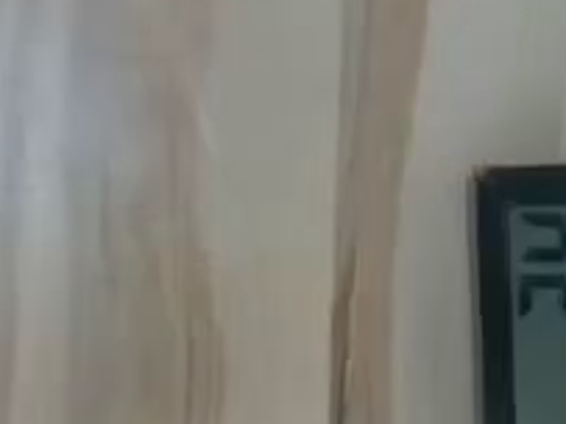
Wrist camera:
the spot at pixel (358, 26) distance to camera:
182 millimeters
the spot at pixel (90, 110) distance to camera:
185 millimeters
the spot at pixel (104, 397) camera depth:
186 millimeters
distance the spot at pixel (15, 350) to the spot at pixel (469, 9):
109 millimeters
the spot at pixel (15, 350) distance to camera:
187 millimeters
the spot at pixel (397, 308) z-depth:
183 millimeters
